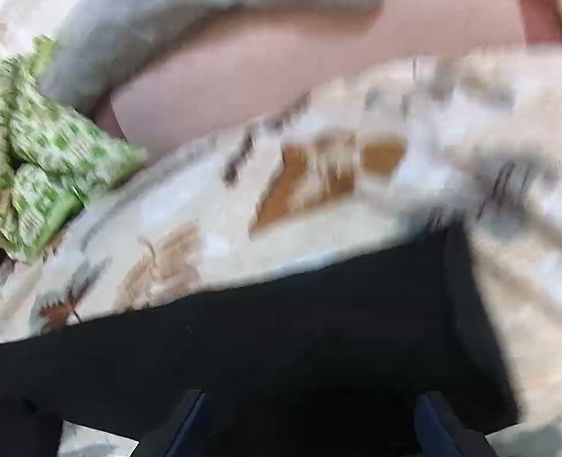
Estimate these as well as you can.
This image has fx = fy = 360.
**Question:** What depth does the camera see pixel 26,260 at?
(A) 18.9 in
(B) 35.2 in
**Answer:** (A)

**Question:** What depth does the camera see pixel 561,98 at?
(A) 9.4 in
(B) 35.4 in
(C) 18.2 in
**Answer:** (A)

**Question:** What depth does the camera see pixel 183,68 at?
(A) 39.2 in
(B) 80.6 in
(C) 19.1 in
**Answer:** (C)

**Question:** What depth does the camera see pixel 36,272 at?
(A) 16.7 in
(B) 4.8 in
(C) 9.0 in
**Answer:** (A)

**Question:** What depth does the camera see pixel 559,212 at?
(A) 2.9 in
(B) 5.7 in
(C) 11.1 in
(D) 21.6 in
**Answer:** (B)

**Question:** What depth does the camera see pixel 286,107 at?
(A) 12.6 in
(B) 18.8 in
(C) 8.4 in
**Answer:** (B)

